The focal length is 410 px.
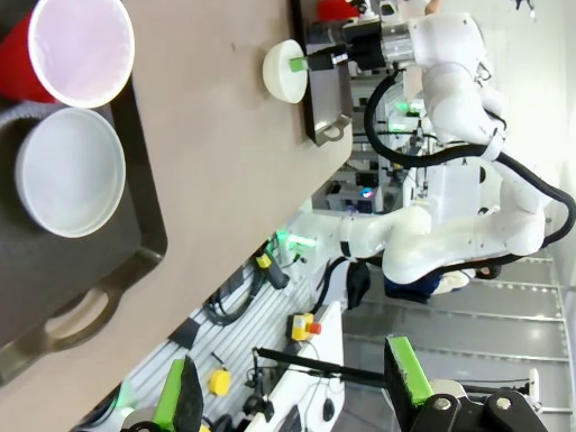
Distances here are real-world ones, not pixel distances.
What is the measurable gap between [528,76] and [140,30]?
5.18 metres

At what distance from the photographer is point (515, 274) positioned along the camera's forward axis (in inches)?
169.95

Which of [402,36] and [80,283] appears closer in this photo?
[80,283]

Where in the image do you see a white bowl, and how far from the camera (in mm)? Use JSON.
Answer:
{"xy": [72, 172], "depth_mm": 357}

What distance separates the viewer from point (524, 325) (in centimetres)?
379.4

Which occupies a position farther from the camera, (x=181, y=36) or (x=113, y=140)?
(x=181, y=36)

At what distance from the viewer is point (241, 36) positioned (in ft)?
2.11

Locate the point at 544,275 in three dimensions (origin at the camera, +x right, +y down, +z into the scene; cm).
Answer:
(309.5, 72.5, 422.4)

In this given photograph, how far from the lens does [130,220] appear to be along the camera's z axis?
1.528 feet

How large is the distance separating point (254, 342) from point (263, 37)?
0.82 m

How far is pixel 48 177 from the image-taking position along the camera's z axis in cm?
33.8

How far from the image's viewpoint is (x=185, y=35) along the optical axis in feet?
1.70

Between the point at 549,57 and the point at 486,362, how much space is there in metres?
3.61

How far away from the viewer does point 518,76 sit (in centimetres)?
431.0

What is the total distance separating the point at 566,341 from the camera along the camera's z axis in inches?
138.94

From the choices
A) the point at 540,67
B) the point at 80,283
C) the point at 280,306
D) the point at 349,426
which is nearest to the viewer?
the point at 80,283

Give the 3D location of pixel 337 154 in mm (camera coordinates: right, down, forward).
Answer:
(142, -175, 1148)

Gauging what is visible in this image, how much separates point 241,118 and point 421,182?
262.8 cm
